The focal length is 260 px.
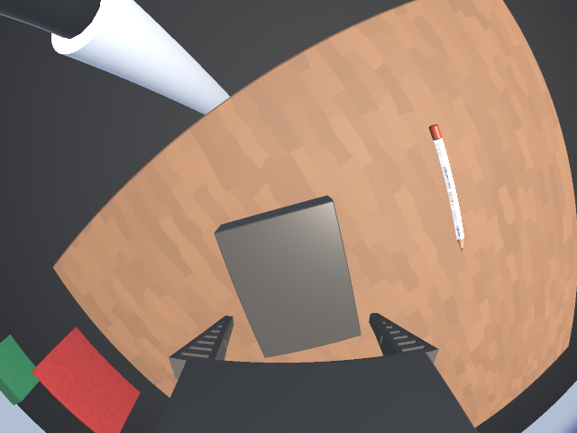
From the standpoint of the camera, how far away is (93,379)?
95.3 centimetres

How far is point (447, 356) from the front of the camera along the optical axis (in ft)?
0.859

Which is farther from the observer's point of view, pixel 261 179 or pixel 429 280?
pixel 429 280

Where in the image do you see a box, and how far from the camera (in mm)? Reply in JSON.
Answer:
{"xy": [291, 276], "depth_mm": 200}

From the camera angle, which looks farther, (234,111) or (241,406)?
(234,111)

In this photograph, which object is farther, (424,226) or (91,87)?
(91,87)

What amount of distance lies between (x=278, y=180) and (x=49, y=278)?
1563 mm

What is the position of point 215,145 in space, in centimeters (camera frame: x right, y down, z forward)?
(-5.8, -5.7, 20.1)

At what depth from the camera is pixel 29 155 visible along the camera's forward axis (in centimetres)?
84.4

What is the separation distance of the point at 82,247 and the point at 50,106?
47.04 inches

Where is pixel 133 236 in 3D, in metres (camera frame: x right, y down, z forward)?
(-0.144, 0.019, 0.217)

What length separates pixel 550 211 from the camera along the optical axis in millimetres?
220

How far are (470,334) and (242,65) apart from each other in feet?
3.140

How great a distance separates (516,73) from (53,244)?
164.8cm

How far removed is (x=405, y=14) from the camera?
0.174 meters

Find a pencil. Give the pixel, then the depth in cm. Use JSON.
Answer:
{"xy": [448, 182], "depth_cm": 20.3}

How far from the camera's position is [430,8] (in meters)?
0.171

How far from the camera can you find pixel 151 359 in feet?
0.830

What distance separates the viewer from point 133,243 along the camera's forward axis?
0.219 m
